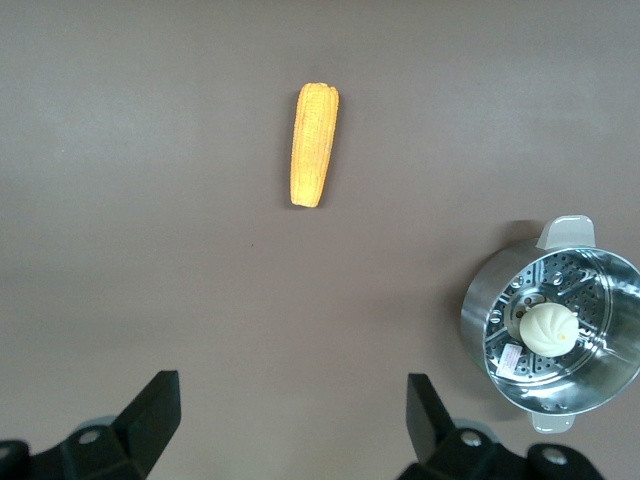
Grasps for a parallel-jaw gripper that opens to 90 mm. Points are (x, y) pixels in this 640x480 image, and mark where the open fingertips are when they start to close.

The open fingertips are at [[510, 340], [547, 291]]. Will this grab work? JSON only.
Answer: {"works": false, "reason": "slips"}

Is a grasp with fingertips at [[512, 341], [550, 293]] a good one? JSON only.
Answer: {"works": false, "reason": "slips"}

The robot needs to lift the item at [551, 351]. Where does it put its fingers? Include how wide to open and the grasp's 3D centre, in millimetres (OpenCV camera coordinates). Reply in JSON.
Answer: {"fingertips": [[526, 351], [563, 302]], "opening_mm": 90, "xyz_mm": [330, 127, 570]}

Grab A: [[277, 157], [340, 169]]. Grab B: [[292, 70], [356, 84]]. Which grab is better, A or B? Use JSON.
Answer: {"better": "A", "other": "slips"}

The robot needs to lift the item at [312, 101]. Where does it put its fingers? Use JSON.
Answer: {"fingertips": [[285, 142], [337, 151]]}

